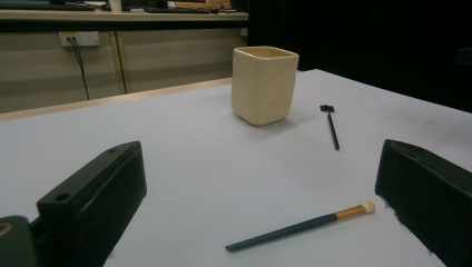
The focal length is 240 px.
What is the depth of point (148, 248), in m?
0.19
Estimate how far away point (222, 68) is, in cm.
187.8
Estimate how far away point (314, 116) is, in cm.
44.0
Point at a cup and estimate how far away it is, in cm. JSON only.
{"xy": [264, 63], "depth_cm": 33.3}
